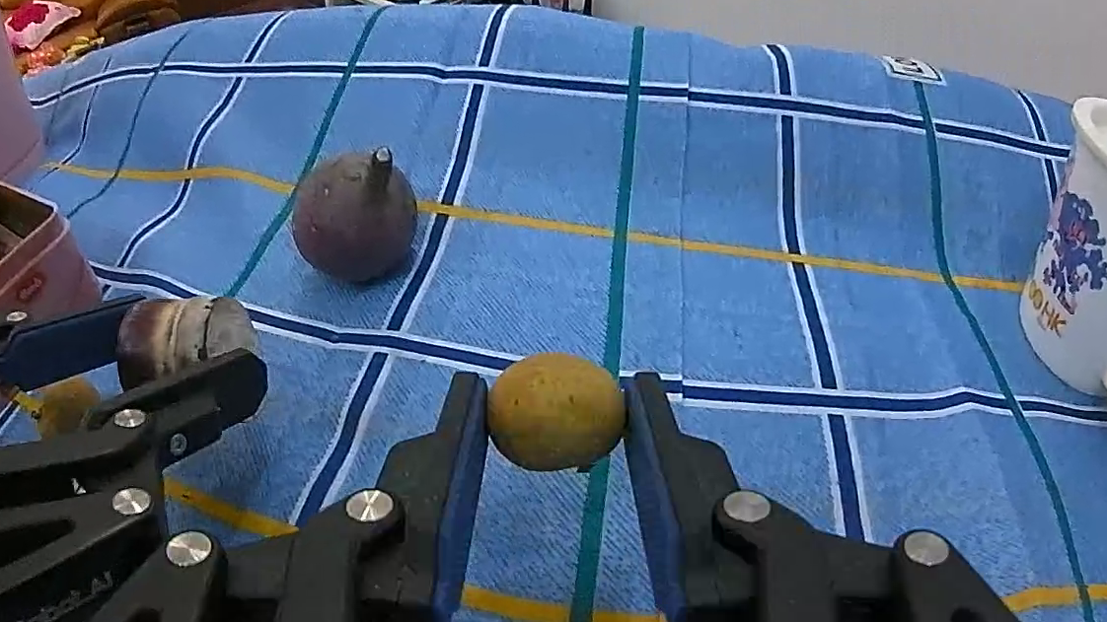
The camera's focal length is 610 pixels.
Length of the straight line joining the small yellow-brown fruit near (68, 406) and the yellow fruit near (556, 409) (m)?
0.172
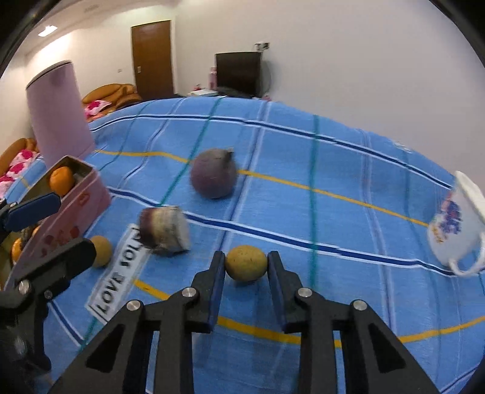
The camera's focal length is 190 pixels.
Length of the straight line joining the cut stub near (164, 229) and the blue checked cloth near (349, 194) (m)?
0.203
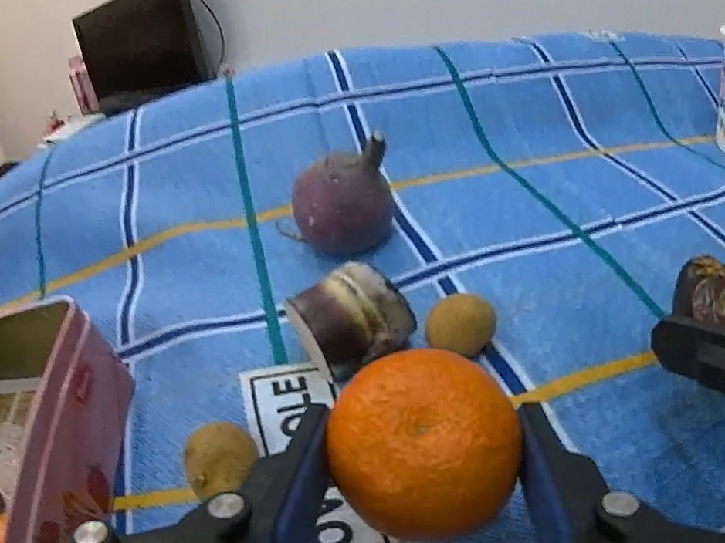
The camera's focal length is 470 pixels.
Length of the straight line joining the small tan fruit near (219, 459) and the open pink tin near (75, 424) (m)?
0.058
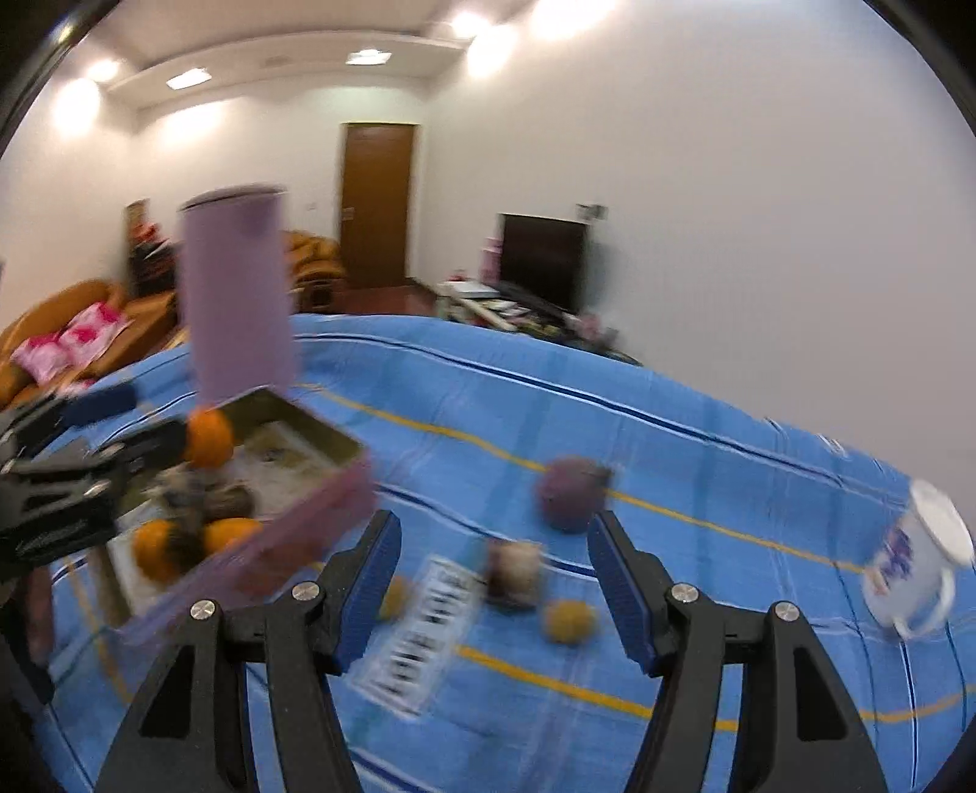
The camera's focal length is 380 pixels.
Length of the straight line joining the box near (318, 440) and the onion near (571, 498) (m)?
0.193
